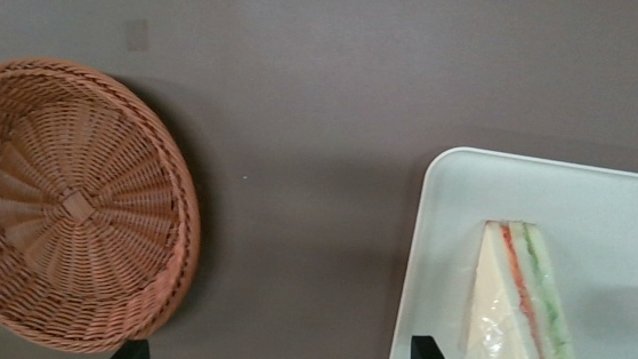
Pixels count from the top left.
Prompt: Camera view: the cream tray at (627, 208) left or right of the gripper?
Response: right

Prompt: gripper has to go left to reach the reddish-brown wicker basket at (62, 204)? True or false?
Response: true

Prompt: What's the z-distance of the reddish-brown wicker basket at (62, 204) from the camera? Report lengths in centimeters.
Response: 47.4

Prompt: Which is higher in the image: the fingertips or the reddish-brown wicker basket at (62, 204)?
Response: the reddish-brown wicker basket at (62, 204)

